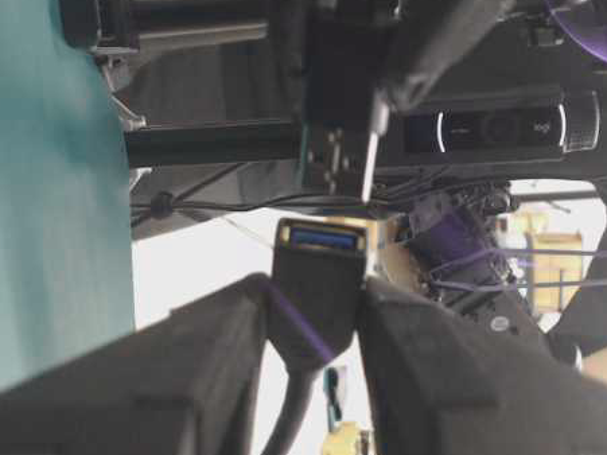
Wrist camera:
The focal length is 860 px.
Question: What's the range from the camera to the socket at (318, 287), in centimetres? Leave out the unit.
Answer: 15.5

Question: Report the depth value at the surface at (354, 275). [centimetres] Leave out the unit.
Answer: 15.3

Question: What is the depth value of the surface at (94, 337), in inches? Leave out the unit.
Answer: 18.3

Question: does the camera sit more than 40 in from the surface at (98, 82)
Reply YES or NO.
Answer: NO

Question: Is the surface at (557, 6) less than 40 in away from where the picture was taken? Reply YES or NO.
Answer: YES

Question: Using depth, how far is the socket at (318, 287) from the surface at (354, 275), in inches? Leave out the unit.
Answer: 0.3

